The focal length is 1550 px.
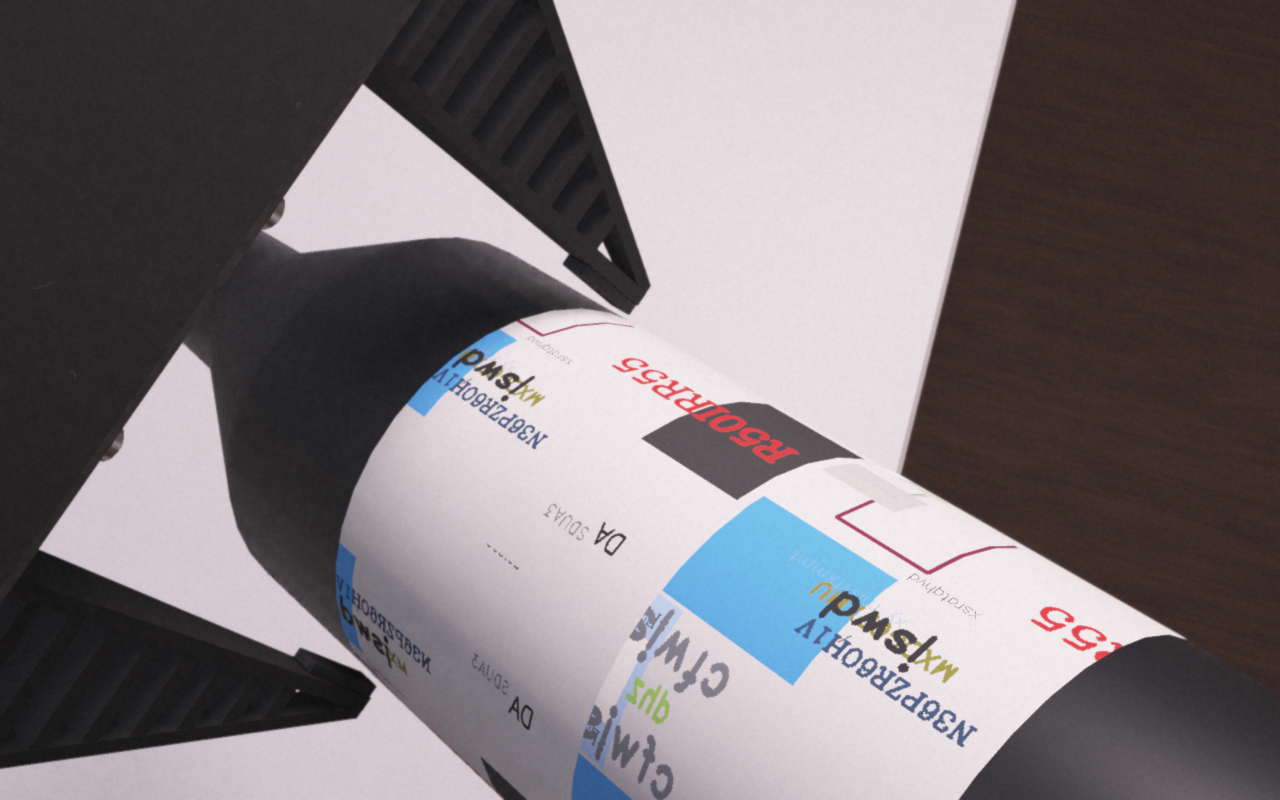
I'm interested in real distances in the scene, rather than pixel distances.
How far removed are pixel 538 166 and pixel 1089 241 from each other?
1.322 meters

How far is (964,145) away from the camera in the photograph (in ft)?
2.008

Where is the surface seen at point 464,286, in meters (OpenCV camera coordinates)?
(-0.030, -0.019, 0.262)

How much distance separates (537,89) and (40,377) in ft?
0.287

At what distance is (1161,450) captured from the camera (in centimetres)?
140.5

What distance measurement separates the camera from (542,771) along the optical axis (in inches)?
8.44

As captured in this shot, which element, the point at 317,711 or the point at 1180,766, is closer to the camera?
the point at 1180,766

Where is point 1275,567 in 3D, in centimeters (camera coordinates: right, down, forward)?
(56.0, 14.8, 136.7)

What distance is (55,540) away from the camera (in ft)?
1.800

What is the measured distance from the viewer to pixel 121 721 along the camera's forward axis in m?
0.230

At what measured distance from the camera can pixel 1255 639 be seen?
1343 mm

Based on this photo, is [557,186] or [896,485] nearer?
[896,485]

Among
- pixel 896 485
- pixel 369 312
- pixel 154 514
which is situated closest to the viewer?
pixel 896 485

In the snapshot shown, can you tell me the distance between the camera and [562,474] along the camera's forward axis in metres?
0.222

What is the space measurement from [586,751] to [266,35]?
10.0 centimetres

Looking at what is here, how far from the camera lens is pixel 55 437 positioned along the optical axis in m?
0.175

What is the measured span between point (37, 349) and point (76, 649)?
65 millimetres

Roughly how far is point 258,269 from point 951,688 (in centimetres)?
18.1

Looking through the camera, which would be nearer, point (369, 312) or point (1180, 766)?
point (1180, 766)

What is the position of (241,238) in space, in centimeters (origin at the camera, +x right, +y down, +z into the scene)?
(-4.6, -1.9, 18.1)

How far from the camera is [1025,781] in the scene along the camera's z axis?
6.74 inches

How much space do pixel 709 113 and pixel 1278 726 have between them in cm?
46.7

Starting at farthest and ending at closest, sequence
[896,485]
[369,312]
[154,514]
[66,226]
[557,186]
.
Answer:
[154,514], [369,312], [557,186], [896,485], [66,226]
